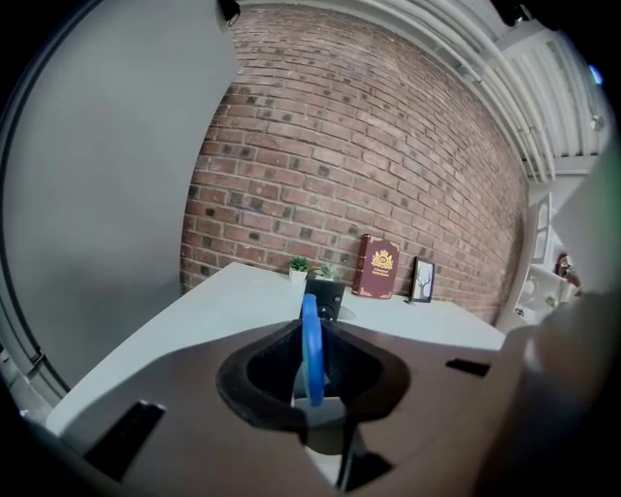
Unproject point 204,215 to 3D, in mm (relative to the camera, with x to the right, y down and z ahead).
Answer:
(-402, -124, 481)

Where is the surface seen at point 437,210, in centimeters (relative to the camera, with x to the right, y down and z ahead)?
(63.0, -19.0, 58.0)

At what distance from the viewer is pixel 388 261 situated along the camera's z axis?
51.8 cm

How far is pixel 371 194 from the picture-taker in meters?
0.53

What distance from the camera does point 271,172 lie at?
0.48 meters

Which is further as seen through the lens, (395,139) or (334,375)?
(395,139)

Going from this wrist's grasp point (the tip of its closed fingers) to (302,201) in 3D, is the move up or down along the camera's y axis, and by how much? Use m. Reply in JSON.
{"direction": "up", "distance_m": 0.223}

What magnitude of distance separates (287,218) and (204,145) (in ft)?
1.50

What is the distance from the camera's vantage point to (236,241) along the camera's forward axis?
0.51m

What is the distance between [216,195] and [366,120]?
2.199 feet

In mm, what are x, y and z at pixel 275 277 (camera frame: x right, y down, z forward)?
(-121, 100, 497)

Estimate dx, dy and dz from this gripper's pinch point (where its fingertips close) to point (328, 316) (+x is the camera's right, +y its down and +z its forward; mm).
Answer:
(10, 15, 27)

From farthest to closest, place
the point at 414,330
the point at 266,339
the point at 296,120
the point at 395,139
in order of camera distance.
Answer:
the point at 395,139 > the point at 296,120 > the point at 414,330 > the point at 266,339

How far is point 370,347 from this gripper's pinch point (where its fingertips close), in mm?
55

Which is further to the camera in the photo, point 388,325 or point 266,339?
point 388,325

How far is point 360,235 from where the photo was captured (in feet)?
1.83

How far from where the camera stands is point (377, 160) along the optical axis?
1.675 feet

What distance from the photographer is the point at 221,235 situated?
0.50 meters

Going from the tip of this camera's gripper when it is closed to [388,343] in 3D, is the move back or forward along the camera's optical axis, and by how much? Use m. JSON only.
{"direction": "back", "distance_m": 0.049}

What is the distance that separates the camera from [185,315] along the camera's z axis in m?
0.20

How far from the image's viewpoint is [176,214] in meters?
0.36

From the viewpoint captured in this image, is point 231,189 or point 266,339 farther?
point 231,189

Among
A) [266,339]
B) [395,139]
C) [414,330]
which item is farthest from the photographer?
[395,139]

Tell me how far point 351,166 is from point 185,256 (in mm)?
756

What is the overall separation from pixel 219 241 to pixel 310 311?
0.53 meters

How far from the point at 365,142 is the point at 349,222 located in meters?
0.34

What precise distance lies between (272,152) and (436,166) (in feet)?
2.53
